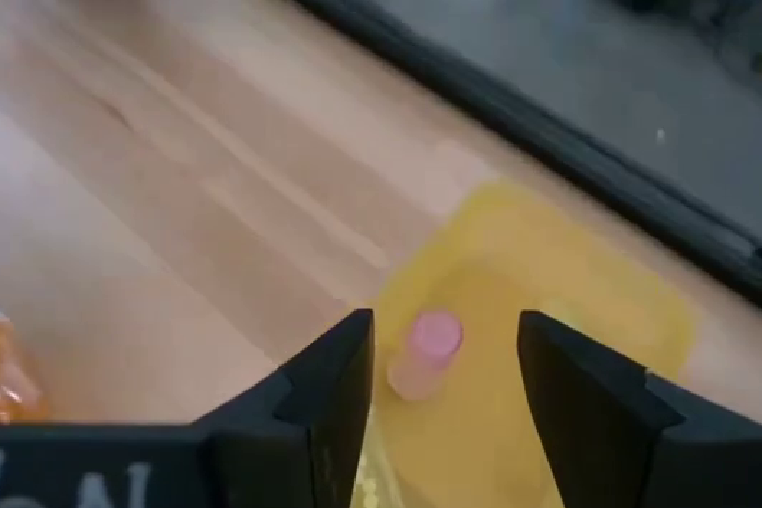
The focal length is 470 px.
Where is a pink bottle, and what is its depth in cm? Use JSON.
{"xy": [422, 360], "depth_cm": 20.0}
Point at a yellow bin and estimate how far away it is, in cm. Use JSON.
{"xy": [512, 259], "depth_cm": 30.5}
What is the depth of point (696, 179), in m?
1.539
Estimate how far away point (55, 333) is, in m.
0.226
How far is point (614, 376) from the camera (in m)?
0.075
